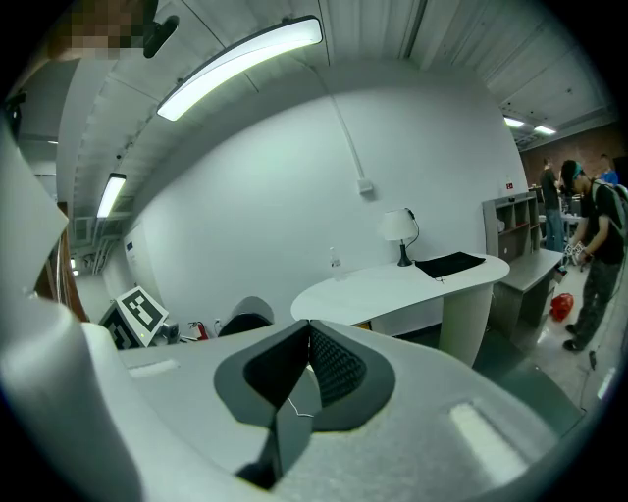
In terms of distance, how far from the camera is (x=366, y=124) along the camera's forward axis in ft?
2.790

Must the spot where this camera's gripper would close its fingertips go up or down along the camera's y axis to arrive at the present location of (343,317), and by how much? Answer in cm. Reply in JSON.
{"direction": "down", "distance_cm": 22.2}

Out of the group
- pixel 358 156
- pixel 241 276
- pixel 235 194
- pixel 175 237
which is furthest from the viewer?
pixel 175 237

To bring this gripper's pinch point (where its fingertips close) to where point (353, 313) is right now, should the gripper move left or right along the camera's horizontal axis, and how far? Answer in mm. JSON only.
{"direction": "right", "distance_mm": 176}

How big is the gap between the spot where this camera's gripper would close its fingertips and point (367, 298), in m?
0.615

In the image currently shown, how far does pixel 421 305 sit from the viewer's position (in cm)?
99.0

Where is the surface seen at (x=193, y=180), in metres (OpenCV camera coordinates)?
(-1.182, -0.681, 1.179)

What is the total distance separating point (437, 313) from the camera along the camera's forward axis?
96.9 centimetres

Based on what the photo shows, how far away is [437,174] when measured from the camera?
0.810 m

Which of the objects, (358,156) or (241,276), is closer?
(358,156)

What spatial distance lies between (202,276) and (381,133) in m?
2.023

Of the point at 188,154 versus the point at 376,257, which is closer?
the point at 376,257

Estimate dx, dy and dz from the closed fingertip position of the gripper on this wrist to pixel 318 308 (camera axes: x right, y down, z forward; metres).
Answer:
(0.038, 0.231, 0.572)

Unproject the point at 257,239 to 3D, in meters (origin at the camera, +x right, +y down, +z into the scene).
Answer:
(-0.429, -0.071, 1.133)

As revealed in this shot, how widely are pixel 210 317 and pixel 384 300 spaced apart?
5.769 feet

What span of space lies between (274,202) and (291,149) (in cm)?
42.0

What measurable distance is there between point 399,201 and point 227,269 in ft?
4.912

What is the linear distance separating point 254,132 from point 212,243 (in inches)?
41.05

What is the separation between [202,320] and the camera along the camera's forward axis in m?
1.445

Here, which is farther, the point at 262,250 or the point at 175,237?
the point at 175,237

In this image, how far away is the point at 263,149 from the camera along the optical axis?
101.1 cm

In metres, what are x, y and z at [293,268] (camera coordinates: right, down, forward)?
(-0.137, 0.147, 1.111)

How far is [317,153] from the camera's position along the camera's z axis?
95.0 cm

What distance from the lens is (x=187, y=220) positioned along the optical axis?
125.9cm

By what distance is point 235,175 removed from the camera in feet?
3.560

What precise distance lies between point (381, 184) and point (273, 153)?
82.4 cm

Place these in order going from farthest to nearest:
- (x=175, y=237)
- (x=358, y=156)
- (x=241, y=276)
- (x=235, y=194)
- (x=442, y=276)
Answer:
(x=175, y=237) → (x=241, y=276) → (x=235, y=194) → (x=358, y=156) → (x=442, y=276)
